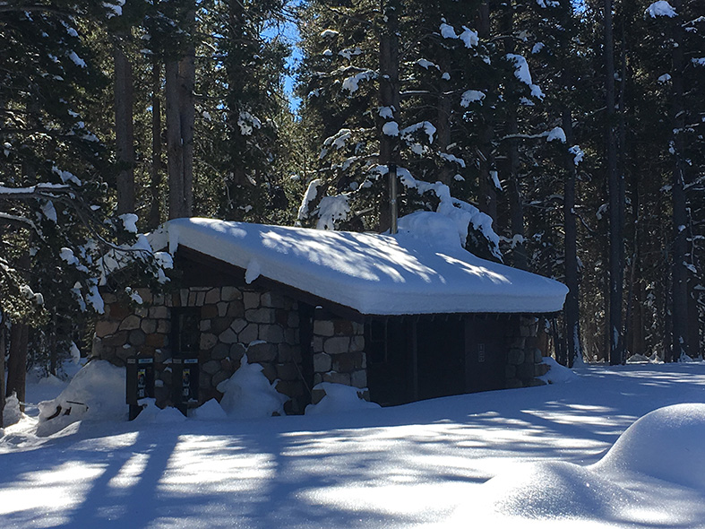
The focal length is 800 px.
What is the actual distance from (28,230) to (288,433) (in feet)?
31.1

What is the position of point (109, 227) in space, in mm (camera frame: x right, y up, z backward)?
(-3413, 523, -11338)

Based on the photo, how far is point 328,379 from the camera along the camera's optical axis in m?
12.3

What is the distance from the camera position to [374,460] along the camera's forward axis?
6.70 meters

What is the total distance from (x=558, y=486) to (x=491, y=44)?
1982 cm

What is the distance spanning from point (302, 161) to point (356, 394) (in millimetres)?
21005

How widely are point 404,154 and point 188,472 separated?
18502 millimetres

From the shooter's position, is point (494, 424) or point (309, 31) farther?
point (309, 31)

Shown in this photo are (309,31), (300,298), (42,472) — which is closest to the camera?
(42,472)

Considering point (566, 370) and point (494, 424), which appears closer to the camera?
point (494, 424)

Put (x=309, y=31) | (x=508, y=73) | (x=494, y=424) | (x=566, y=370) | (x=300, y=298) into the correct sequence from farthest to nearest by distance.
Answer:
1. (x=309, y=31)
2. (x=508, y=73)
3. (x=566, y=370)
4. (x=300, y=298)
5. (x=494, y=424)

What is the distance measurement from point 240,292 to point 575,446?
6.74 m

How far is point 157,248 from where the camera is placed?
13743 millimetres

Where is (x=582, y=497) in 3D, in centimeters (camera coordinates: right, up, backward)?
(137, -139, -477)

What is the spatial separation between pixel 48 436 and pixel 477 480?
29.7 ft

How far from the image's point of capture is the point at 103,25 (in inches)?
426

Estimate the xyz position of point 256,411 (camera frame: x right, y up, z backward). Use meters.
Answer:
(-1.43, -2.20, -11.99)

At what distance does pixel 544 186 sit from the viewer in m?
30.7

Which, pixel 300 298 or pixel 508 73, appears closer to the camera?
pixel 300 298

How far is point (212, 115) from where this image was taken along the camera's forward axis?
21626 mm

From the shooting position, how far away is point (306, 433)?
29.7ft

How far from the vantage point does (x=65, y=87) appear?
13431mm

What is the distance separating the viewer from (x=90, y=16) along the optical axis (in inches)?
408
